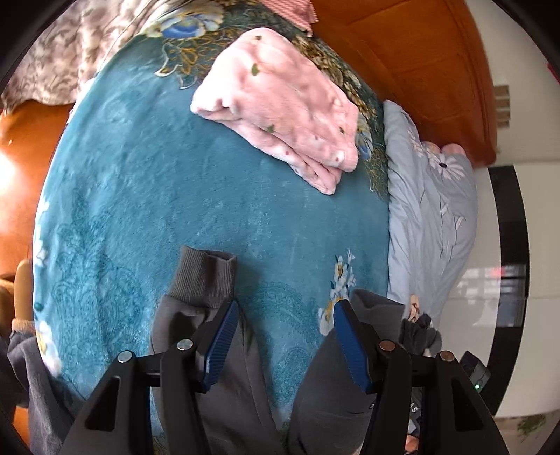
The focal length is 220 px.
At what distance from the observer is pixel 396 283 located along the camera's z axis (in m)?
0.569

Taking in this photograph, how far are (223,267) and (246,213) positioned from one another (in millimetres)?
99

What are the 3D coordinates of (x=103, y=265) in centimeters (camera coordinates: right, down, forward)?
(-18.7, 2.3, 16.5)

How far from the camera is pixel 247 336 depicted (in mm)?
250

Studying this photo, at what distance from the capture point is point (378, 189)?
23.31 inches

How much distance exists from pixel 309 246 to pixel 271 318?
0.459 feet

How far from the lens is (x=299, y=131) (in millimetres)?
269

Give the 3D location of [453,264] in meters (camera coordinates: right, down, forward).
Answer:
(0.795, 0.100, 0.762)

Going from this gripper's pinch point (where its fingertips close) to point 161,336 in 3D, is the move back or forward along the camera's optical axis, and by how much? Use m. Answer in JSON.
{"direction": "forward", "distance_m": 0.031}

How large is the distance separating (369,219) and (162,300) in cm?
50.9

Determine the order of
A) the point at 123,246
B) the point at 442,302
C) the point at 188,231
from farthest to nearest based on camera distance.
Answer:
1. the point at 442,302
2. the point at 188,231
3. the point at 123,246

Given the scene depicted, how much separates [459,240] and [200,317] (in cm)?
103.6

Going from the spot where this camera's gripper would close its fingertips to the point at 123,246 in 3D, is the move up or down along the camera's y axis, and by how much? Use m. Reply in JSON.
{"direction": "up", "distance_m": 0.031}

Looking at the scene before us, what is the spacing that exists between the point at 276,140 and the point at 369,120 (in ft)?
1.715

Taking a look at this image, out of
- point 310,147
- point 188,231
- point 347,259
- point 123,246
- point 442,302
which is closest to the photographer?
point 123,246

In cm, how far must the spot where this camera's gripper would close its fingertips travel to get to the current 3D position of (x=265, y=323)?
19.0

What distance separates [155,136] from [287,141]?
0.178m

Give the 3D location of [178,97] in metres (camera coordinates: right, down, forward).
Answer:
(-0.141, -0.196, 0.215)

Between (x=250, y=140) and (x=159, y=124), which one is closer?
(x=159, y=124)

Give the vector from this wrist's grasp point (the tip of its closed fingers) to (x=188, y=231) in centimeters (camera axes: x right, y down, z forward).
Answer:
(-11.0, -4.9, 10.3)

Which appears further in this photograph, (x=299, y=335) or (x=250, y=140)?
(x=299, y=335)

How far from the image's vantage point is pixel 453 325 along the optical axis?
40.16 inches

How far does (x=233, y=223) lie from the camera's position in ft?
0.905

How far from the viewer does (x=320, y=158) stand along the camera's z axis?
1.035ft

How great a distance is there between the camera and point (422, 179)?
68.2 centimetres

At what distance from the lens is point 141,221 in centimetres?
19.6

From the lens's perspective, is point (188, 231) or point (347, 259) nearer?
point (188, 231)
